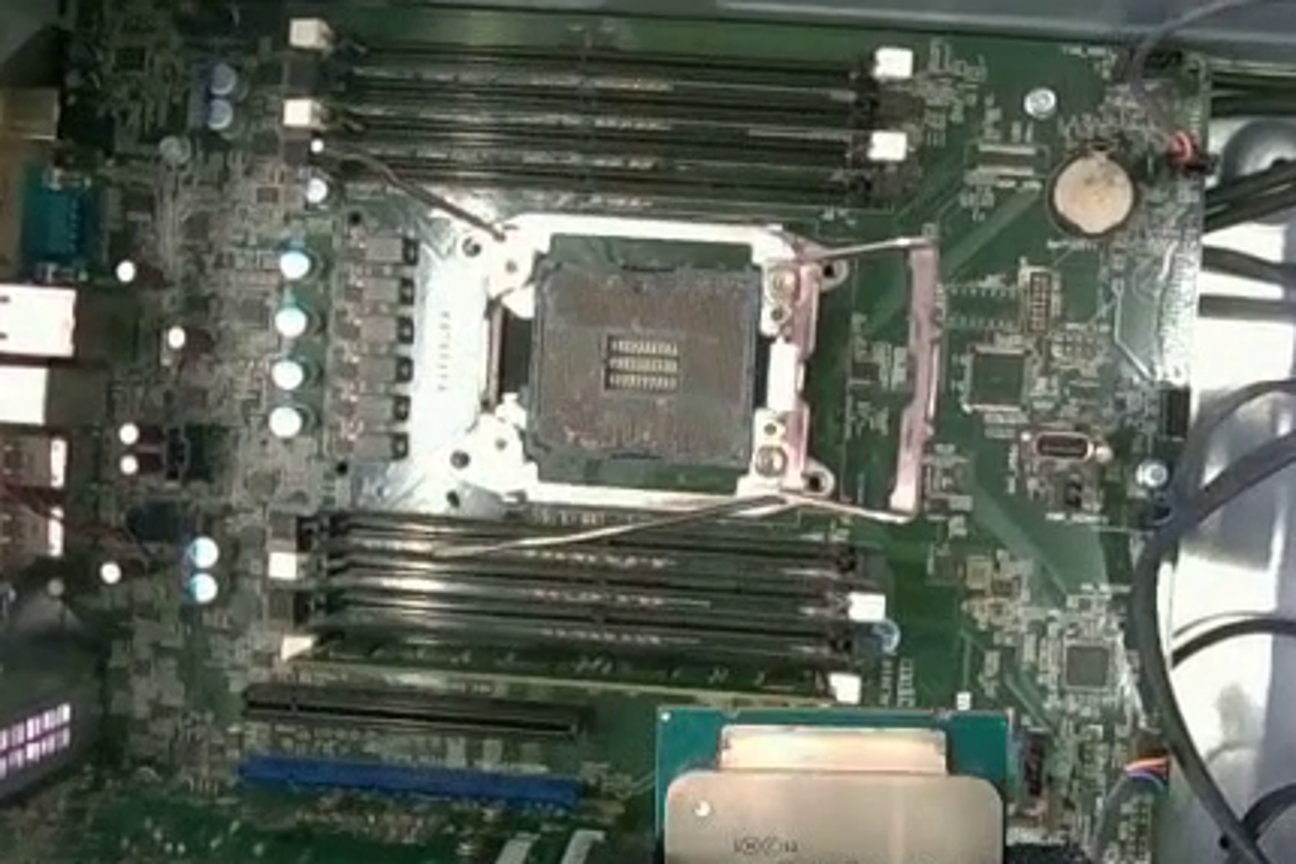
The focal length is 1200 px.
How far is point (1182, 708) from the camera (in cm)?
32.7
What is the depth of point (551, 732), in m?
0.32
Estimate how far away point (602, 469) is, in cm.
31.6
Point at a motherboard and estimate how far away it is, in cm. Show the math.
Position in the image: (560, 373)
Edge pixels: (69, 526), (1122, 578)
Size in pixels = √((1122 - 69)² + (578 - 526)²) = 1054 px
Actual size ≈ 27.9 cm
Distance = focal length · actual size / size in pixels = 1200 · 27.9 / 1054 = 31.8 cm
